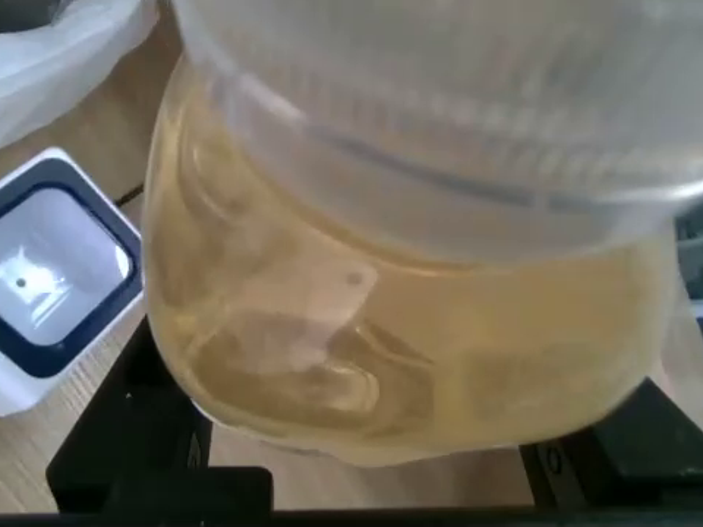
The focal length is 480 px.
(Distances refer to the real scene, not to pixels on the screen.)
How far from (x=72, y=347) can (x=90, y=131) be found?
6.08 inches

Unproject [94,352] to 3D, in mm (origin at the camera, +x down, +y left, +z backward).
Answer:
(57, 165, -293)

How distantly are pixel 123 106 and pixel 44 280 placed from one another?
0.155 meters

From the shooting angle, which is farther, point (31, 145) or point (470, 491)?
point (470, 491)

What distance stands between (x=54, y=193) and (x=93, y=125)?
0.085 m

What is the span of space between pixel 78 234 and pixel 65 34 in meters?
0.113

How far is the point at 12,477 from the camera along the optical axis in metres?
0.252

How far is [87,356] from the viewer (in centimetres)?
28.8

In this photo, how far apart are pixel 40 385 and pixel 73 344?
0.027m

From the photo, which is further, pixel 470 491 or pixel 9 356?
pixel 470 491

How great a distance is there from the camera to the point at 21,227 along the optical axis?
0.243 metres

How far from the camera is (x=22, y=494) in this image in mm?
255

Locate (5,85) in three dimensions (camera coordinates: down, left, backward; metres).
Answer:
(-0.090, 0.174, -0.222)

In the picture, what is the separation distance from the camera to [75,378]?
28.3 cm

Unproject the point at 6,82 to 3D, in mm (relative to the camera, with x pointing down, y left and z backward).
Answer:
(-91, 173, -223)

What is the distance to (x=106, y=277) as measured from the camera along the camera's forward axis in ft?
0.919

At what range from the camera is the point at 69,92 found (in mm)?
290

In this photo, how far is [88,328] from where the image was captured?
0.267 m

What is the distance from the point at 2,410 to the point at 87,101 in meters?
0.208

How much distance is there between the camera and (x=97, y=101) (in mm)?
323

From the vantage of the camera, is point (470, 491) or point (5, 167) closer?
point (5, 167)
